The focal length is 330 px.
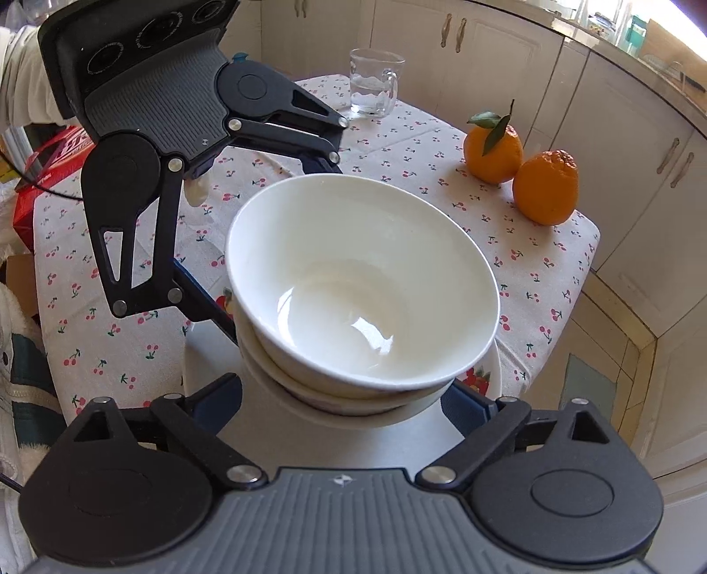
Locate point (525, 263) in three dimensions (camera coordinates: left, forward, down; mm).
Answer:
(-183, 292, -40)

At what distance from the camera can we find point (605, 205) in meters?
0.770

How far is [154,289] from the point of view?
0.137 meters

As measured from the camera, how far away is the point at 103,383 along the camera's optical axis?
18.8 cm

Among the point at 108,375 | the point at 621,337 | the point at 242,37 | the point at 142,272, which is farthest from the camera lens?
the point at 242,37

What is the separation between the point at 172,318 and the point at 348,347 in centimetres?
16.4

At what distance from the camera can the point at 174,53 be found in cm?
12.1

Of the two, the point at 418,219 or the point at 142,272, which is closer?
the point at 418,219

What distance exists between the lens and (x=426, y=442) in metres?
0.181

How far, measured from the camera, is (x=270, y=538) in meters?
0.040

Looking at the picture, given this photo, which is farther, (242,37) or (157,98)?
(242,37)

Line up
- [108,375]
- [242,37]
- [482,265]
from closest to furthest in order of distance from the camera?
[482,265], [108,375], [242,37]

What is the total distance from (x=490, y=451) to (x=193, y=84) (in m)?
0.201

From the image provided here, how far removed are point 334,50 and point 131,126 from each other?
4.990 ft

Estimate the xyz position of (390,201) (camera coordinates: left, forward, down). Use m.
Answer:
(-0.021, 0.135, -0.044)

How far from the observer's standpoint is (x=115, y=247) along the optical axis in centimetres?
25.7

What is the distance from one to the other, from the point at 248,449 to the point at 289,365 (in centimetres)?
11.5

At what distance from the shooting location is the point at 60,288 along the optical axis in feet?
0.741

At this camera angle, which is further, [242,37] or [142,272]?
[242,37]

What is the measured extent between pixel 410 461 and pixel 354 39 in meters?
1.524

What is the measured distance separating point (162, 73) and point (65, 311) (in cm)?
21.6

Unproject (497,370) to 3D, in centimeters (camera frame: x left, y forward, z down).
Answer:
(-9.1, 17.6, 3.9)

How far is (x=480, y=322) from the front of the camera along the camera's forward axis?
104 millimetres
